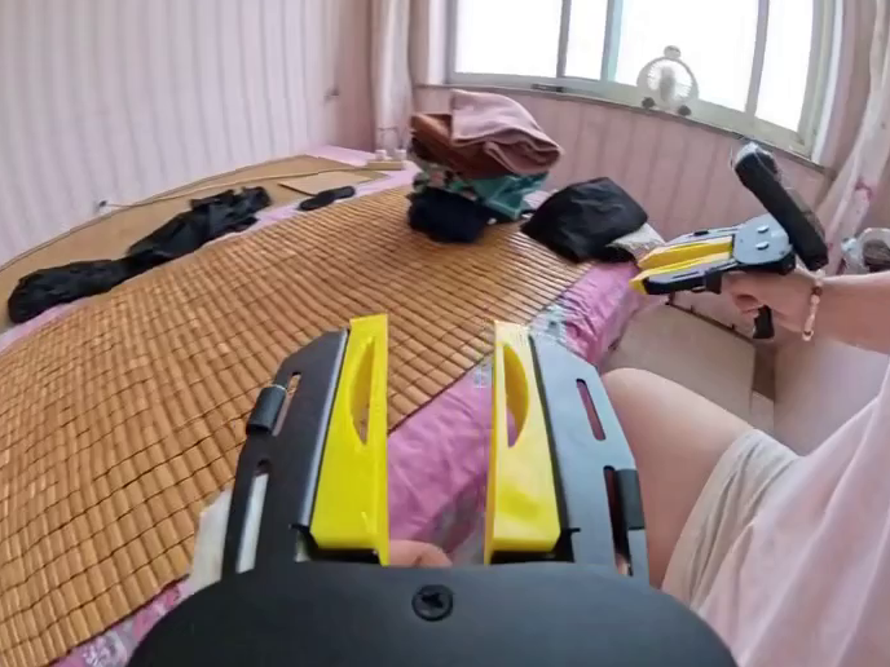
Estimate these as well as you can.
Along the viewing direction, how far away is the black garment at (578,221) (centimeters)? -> 103.5 cm
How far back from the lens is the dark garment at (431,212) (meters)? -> 1.056 m
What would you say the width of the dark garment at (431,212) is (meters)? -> 0.151 m
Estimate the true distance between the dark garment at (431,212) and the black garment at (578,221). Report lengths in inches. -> 17.5 in
